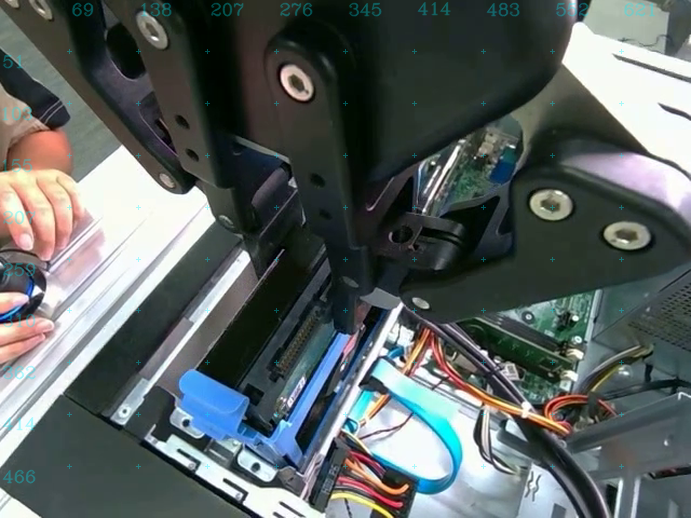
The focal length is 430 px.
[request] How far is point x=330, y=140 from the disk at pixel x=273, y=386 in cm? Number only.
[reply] 8.1
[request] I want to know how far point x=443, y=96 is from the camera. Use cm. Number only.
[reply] 6.4
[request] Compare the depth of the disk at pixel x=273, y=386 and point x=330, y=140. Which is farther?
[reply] disk at pixel x=273, y=386
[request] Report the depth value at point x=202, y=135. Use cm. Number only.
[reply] 8.6
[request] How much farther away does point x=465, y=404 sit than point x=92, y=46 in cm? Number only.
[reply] 26.1
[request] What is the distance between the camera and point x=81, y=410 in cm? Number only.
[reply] 16.7
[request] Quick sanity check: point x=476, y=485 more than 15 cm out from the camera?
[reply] Yep
